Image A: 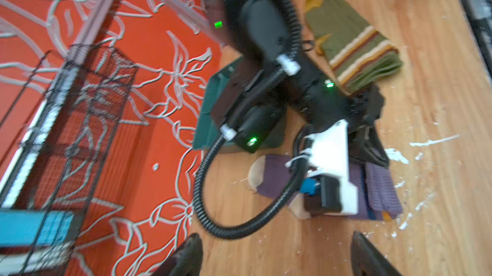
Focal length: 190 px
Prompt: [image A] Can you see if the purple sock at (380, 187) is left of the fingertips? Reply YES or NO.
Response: NO

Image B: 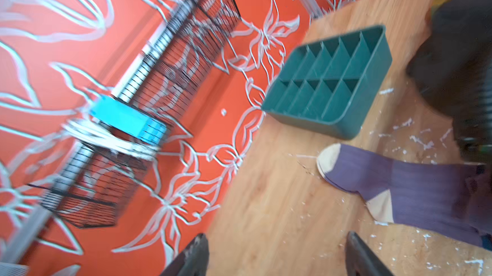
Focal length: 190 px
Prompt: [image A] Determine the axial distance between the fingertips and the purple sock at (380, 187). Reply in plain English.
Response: 0.133 meters in the pointing direction.

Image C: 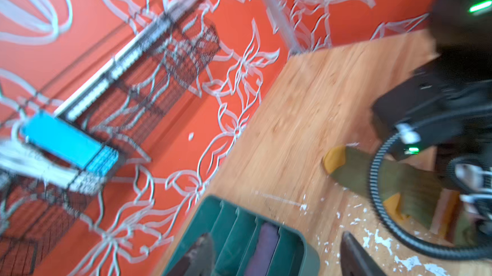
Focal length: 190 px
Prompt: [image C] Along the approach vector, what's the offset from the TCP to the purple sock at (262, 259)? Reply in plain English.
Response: Looks like 0.145 meters.

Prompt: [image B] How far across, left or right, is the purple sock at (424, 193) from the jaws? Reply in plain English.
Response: It comes to 0.226 meters right.

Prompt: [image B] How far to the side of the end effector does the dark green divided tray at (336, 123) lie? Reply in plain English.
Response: I'd say 0.123 meters right.

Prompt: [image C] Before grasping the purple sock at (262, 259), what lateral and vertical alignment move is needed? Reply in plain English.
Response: Slide 0.017 meters left and 0.247 meters down.

